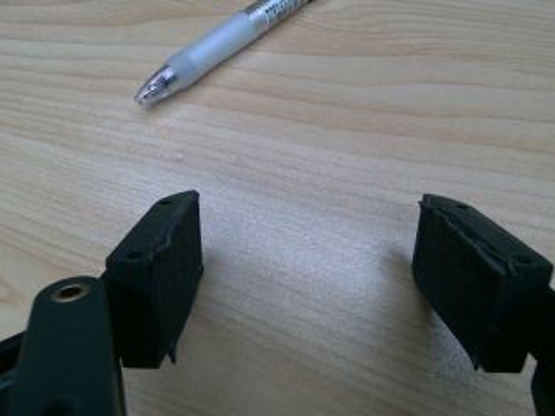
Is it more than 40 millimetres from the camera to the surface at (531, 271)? yep
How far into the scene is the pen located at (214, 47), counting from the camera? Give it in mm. 139 millimetres
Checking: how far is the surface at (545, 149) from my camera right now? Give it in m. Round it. 0.13 metres
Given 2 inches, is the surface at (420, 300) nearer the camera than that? nope
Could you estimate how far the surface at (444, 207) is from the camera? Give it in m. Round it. 0.09 metres
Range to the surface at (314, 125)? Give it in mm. 133 millimetres
